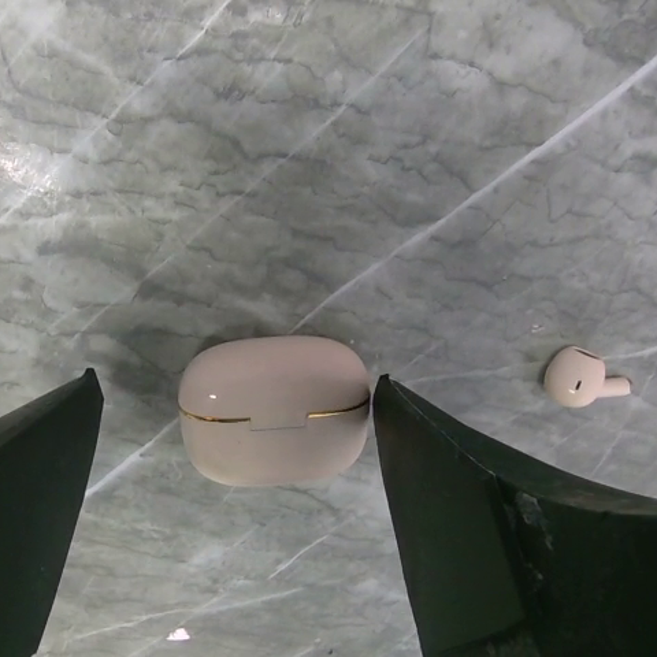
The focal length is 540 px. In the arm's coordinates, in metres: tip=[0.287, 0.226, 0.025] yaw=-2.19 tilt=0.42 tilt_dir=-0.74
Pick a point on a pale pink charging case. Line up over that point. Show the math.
Pale pink charging case: pixel (273, 407)
Going straight down, the gripper lands at: (234, 392)
Error right in the image ~ 0.010 m
Error up in the image ~ 0.001 m
Image right, in the arm's axes = (cos(yaw), sin(yaw)) = (cos(-2.19), sin(-2.19)) = (-0.580, -0.814)
Image up, in the arm's axes = (-sin(yaw), cos(yaw)) = (0.814, -0.580)
Move = error right * image right + error up * image up = 0.010 * (-0.580, -0.814) + 0.001 * (0.814, -0.580) = (-0.005, -0.009) m
New position = tip + move = (0.287, 0.226) + (-0.005, -0.009) = (0.282, 0.217) m
Length of the move = sqrt((-0.005)**2 + (-0.009)**2) = 0.010 m
Lined up before moving (within 0.02 m)? 0.010 < 0.02, so yes
